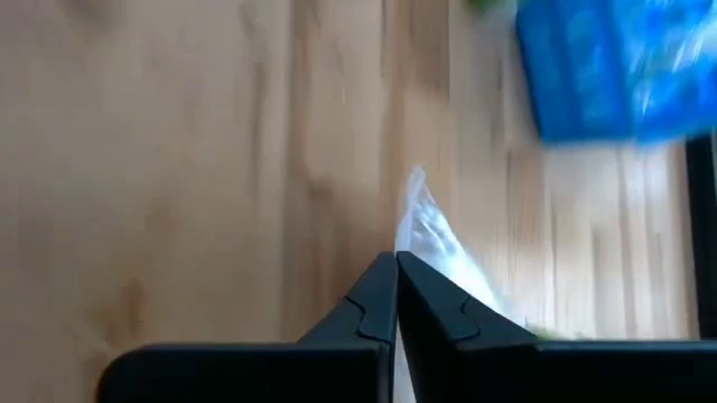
As far as I can tell, pixel x=453, y=205 is 18.3 cm from the camera.
A string stretched from pixel x=129, y=221 to pixel x=453, y=205 would measure 13.8 cm.
Straight-line distance, pixel x=305, y=203 to pixel x=694, y=181: 40.7 cm.
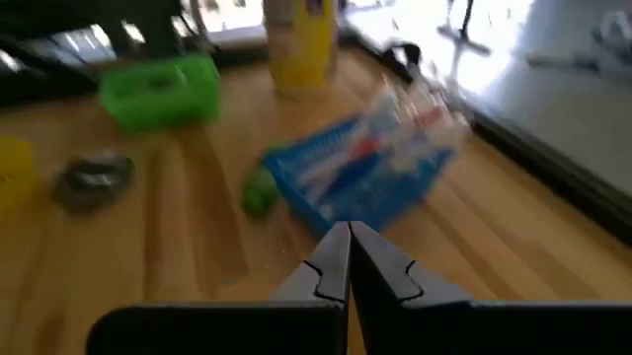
As far as I can tell, pixel x=77, y=328 is 24.0 cm from the camera.
A string stretched from pixel x=386, y=221 to pixel x=187, y=199 would measure 21.1 cm.
Straight-line distance, pixel x=602, y=85 to pixel x=77, y=328: 298.5 cm.
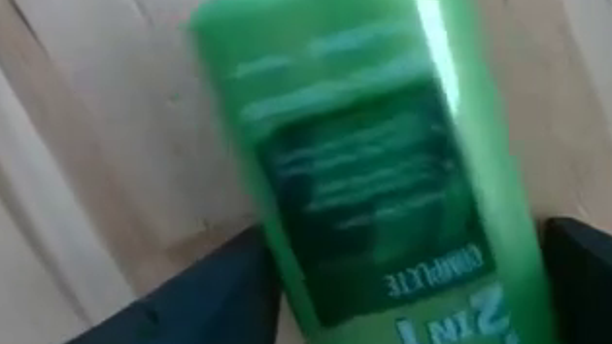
As far as I can tell, pixel x=123, y=208 is 10.6 cm from the camera.
A string stretched from pixel x=309, y=329 to pixel x=123, y=208 would measure 3.7 cm.
Straight-line distance, pixel x=57, y=337 to pixel x=241, y=294: 5.0 cm.
